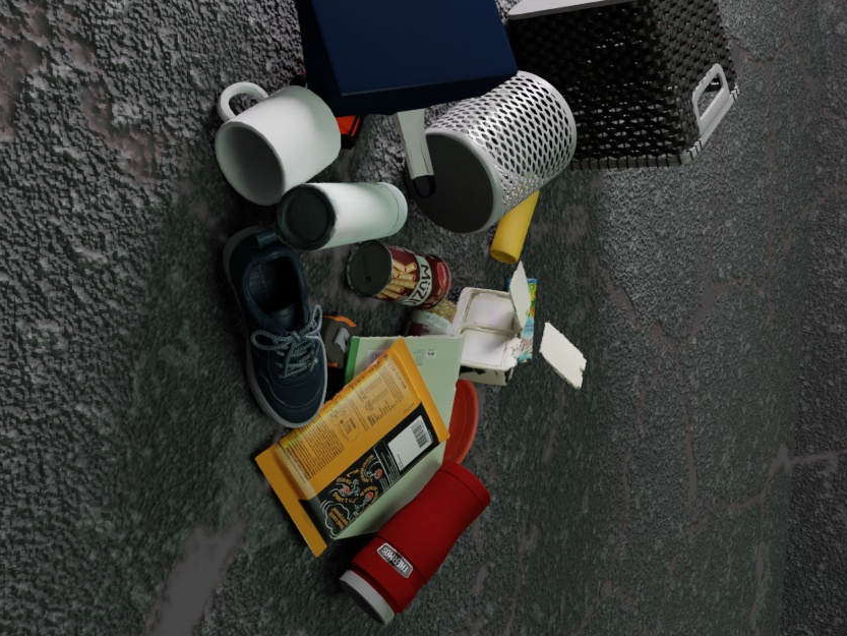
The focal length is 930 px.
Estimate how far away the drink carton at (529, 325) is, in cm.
140.3
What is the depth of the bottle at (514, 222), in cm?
136.8
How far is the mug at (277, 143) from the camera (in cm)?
93.6
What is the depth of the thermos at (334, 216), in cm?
99.6
